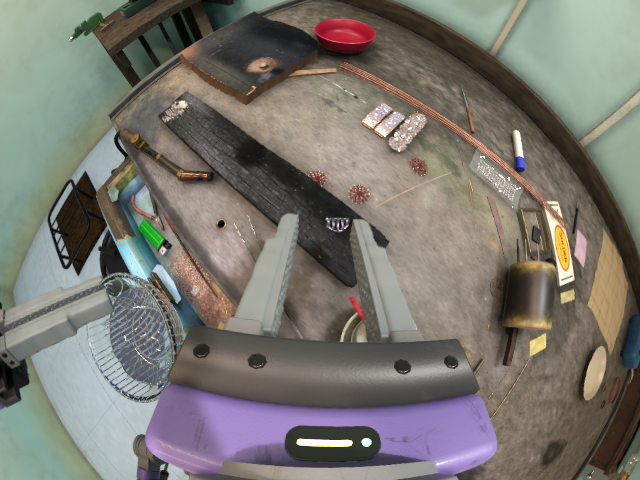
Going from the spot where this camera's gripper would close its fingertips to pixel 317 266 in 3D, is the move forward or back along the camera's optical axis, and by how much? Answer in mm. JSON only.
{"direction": "forward", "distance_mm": 65}

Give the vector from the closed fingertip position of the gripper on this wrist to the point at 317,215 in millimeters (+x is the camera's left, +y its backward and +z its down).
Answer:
(6, -57, -14)

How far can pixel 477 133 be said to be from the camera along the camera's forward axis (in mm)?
280

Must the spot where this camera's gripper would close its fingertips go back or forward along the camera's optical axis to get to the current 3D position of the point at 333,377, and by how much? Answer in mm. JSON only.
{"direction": "back", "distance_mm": 117}

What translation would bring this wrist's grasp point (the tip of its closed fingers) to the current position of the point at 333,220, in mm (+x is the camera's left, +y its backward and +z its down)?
(-9, -50, -9)

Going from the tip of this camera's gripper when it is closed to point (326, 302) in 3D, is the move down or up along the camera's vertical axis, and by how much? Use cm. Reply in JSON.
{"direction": "down", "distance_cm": 6.8}

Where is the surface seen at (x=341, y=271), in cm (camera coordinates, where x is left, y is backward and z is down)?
(-1.9, -21.3, 2.8)

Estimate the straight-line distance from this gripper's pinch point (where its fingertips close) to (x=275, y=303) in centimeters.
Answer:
8.9

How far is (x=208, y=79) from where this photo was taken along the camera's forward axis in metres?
0.291

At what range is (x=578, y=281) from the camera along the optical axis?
0.227 metres

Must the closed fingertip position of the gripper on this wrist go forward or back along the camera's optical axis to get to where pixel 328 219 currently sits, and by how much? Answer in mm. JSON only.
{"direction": "forward", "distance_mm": 50}

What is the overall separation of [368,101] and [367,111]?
0.020 m

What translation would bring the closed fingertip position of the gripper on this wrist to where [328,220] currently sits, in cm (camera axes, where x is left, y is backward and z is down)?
(-0.4, -5.0, -0.9)

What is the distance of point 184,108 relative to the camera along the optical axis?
0.263m

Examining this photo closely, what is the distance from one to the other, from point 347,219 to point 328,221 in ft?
0.057

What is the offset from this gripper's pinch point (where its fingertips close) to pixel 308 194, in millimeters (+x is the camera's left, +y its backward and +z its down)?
(14, -62, -35)

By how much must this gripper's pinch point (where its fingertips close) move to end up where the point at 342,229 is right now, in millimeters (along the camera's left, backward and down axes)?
(-17, -50, -1)

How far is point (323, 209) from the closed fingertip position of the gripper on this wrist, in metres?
0.062

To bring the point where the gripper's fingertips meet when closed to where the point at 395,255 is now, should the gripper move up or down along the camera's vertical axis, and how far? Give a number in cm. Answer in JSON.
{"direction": "down", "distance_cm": 2.4}

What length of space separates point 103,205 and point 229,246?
27.5 cm
